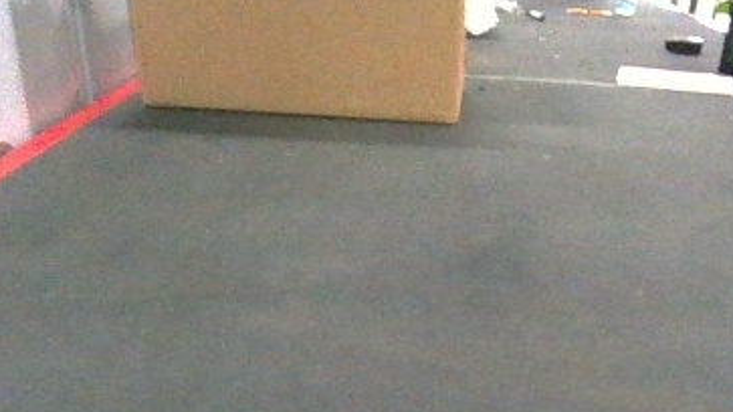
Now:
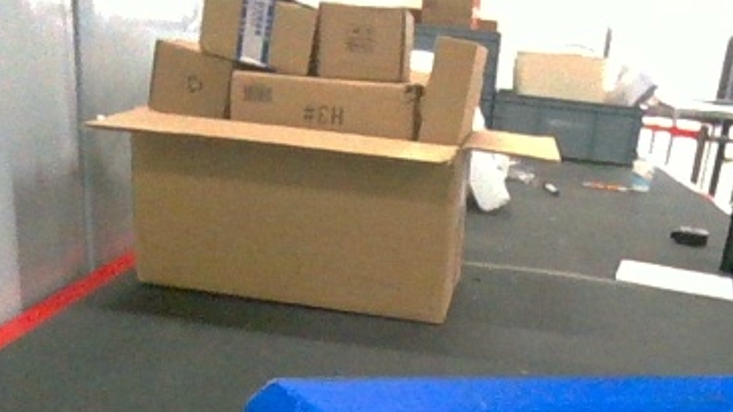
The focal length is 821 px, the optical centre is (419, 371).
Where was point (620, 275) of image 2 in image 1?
[621, 79]
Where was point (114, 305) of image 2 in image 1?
[125, 125]
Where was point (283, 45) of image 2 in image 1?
out of view
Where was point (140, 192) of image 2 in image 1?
[136, 5]
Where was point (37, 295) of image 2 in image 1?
[45, 121]
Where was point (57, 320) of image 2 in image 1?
[72, 139]
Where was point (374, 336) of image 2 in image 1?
[392, 136]
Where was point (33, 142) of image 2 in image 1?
out of view
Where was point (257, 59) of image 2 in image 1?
out of view
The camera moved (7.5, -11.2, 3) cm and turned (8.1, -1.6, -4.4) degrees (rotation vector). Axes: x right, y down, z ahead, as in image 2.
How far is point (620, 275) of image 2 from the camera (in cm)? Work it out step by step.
Same point in image 1: (621, 79)
Lens distortion: small
With the camera's turn undone = (621, 79) rotated by (-8.1, 1.6, 4.4) degrees = (654, 219)
Parallax in y = 219 - 275 = -56 px
Pixels from centre = 219 - 371 = -152 px
Depth = (focal length * move down - pixels from centre * move ahead) / parallax = (821 * (-11.2) - (-152) * 3) / (-56) = (-9195.2 - (-456)) / (-56) = -8739.2 / (-56) = 156.1 cm
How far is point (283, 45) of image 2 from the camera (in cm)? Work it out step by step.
Same point in image 1: out of view, so can't triangulate
Depth by eye ~ 110.6 cm
